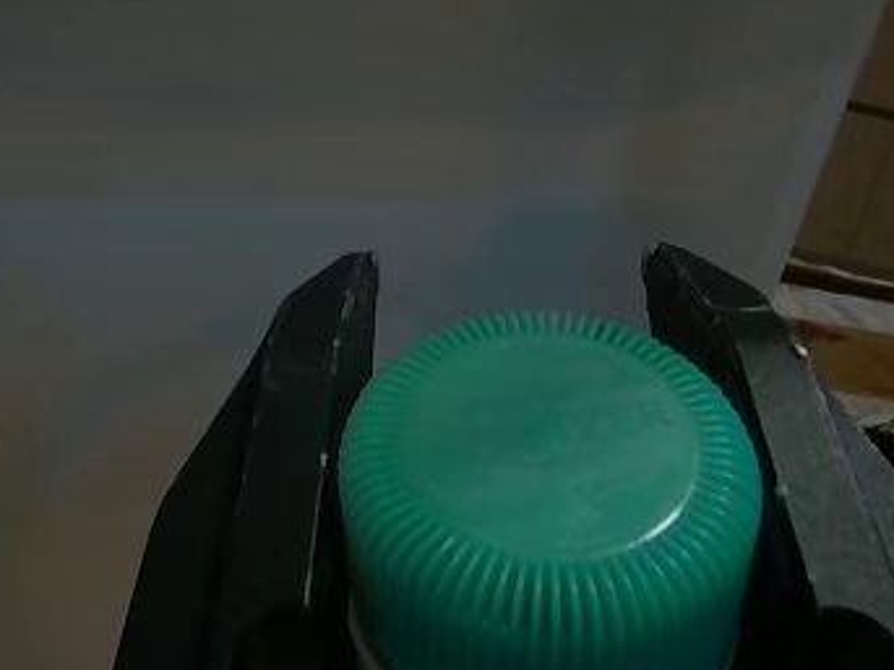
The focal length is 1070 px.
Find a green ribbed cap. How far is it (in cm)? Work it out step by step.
Position in the image: (553, 480)
Opposite edges: (347, 534), (754, 534)
Apparent size = 754 - 347 = 407 px
Real size ≈ 2.6 cm
Distance = focal length × real size / apparent size = 1070 × 2.6 / 407 = 6.8 cm
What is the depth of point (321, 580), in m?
0.07
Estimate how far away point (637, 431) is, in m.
0.07
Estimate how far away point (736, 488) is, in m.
0.07
